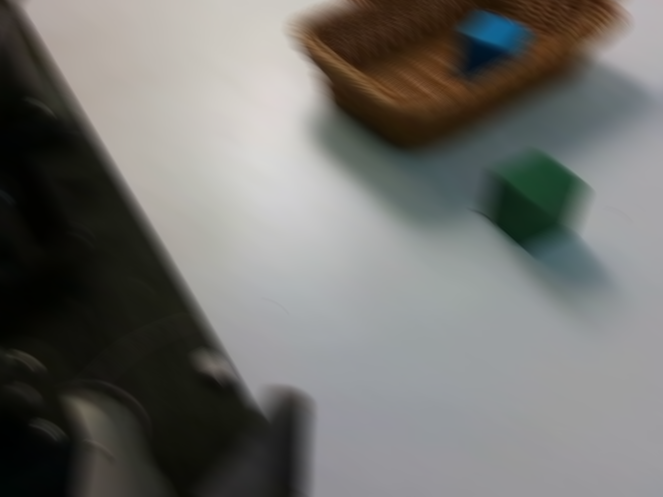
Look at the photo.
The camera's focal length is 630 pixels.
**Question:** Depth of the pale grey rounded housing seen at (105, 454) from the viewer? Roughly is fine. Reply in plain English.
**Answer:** From the lens, the pale grey rounded housing seen at (105, 454) is about 676 millimetres away.

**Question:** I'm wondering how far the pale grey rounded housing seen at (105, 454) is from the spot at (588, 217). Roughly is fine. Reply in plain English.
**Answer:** The spot at (588, 217) and the pale grey rounded housing seen at (105, 454) are 536 millimetres apart.

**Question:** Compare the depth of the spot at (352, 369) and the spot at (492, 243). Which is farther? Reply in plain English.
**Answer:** As for the spot at (352, 369) and the spot at (492, 243), the farther away is the spot at (492, 243).

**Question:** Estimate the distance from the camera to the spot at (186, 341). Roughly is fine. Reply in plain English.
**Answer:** The camera sees the spot at (186, 341) at a depth of 1460 millimetres.

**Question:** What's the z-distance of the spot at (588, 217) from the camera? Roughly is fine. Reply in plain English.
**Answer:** The camera depth at the spot at (588, 217) is 543 millimetres.

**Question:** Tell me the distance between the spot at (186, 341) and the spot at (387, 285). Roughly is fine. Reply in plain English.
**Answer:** The segment joining the spot at (186, 341) and the spot at (387, 285) has a length of 1044 millimetres.

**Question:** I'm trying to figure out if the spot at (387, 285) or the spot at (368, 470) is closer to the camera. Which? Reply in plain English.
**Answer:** In this photo, of the spot at (387, 285) and the spot at (368, 470), the one closer to the camera is the spot at (368, 470).

